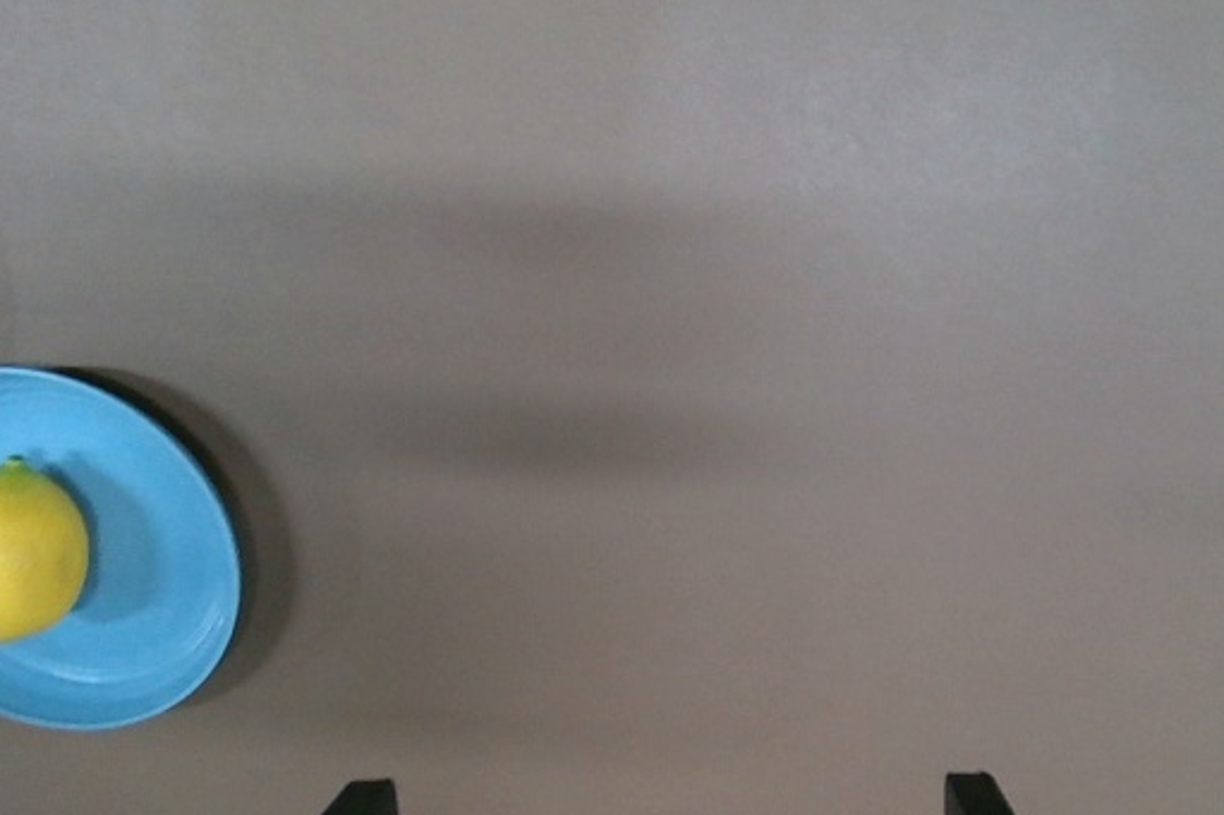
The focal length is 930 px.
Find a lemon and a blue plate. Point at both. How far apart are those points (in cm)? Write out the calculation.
Lemon: at (17, 550), depth ≈ 43.7 cm
Blue plate: at (166, 588), depth ≈ 49.1 cm
Difference in the image plane ≈ 4.6 cm
Depth difference = 49.1 - 43.7 = 5.4 cm
Straight-line distance = √(difference in the image plane² + depth difference²) = √(4.6² + 5.4²) = 7.1 cm
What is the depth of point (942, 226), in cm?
43.7
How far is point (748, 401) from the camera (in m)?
0.463
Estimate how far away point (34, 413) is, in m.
0.465
